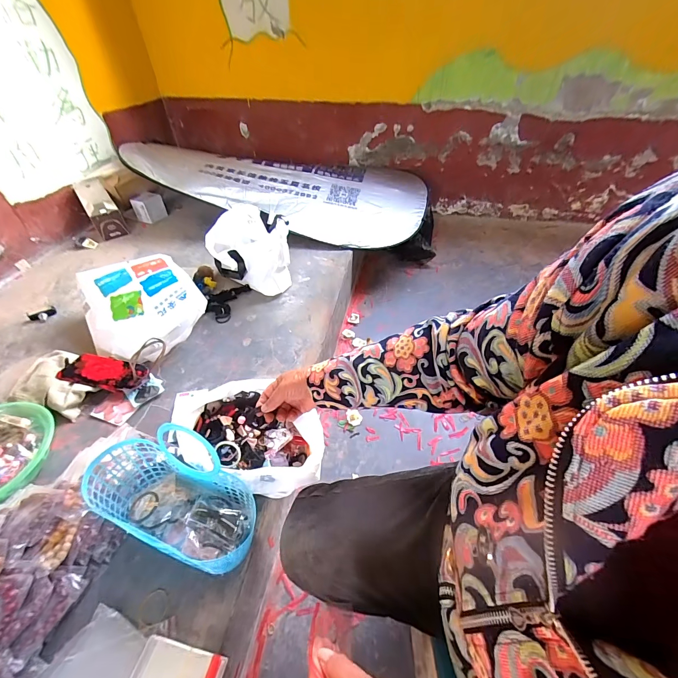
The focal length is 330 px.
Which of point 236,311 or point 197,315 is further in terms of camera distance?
point 236,311

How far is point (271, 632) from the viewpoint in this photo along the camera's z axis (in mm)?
637

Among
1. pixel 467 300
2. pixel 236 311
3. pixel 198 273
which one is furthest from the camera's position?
pixel 467 300

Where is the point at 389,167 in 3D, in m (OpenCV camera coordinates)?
(0.286, -0.962, 1.830)

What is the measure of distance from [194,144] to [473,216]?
5.930 feet

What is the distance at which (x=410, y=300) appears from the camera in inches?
55.98

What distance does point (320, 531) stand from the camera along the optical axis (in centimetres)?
42.8

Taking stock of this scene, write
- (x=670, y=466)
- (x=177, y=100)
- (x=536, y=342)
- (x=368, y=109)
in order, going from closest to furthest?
(x=670, y=466) → (x=536, y=342) → (x=368, y=109) → (x=177, y=100)

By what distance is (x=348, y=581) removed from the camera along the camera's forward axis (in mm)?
407

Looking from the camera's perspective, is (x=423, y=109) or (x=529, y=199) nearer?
(x=423, y=109)

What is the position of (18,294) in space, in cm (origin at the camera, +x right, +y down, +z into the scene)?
(-113.3, -15.8, 115.5)

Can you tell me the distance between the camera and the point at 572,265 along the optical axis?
20.3 centimetres

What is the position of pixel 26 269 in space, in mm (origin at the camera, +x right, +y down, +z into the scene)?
(-1211, -268, 1265)

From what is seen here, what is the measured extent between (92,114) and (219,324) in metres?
1.329

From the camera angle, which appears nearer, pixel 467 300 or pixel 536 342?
pixel 536 342

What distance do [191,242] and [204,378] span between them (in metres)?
0.819

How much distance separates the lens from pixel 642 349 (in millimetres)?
157

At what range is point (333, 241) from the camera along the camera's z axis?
1.363m

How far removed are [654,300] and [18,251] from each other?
178.7cm

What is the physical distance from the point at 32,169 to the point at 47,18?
2.085ft

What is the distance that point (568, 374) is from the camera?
0.189 m

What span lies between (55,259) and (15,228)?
0.496ft

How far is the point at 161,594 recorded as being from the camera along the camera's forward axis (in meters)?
0.537
